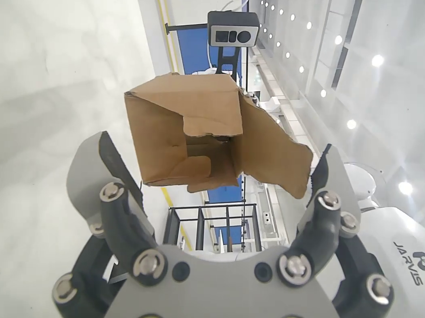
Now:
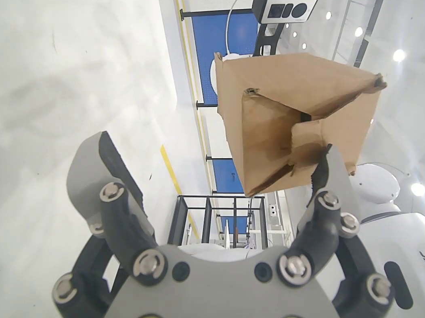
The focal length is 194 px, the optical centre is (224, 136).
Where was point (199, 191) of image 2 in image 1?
[191, 202]
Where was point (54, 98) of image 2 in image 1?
[46, 115]
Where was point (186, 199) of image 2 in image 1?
[177, 211]
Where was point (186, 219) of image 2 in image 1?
[179, 232]
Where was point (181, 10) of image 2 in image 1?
[166, 24]
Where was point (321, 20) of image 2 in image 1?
[302, 30]
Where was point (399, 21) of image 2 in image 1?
[375, 28]
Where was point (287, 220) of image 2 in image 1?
[281, 227]
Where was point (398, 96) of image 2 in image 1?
[379, 99]
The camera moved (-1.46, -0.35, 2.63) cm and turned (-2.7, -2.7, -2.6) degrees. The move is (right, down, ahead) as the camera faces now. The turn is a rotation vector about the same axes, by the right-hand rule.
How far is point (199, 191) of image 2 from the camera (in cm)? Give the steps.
Same point in image 1: (191, 202)
Lens distortion: small
Corrected for the turn = (191, 202) rotated by (2.7, 2.7, 2.6) degrees = (198, 190)
Shift in x = 198 - 199 = -1 px, too small to triangulate
Estimated depth ~ 364.2 cm
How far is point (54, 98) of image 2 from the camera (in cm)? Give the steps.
Same point in image 1: (46, 115)
Lens distortion: too large to triangulate
Estimated depth ~ 18.8 cm
